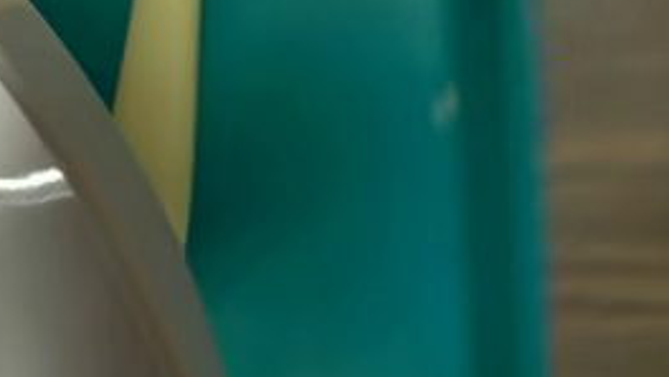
The spot at (465, 148) lies at roughly 19.5 centimeters from the camera.
From the viewpoint of this photo, the spot at (312, 46) is 19.5 centimeters away.
Going straight from the spot at (457, 180) to the spot at (51, 271) covers 11.3 centimeters.
Of the spot at (51, 271) and the spot at (487, 175), the camera is closer to the spot at (51, 271).
In camera coordinates, the spot at (457, 180) has a depth of 19.7 centimeters.
